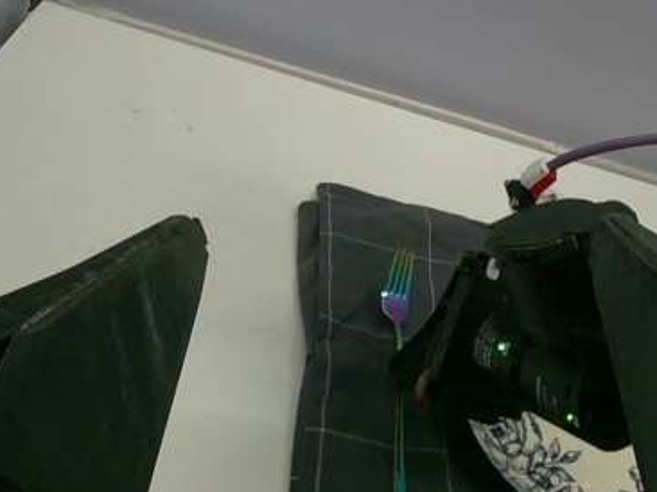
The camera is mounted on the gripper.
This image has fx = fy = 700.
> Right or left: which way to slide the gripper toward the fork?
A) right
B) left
B
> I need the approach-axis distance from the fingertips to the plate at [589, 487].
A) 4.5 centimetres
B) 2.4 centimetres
A
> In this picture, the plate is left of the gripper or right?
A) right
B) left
A
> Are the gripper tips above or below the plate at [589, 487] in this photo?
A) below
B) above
B
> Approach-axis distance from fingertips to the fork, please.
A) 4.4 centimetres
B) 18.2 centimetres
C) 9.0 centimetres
B
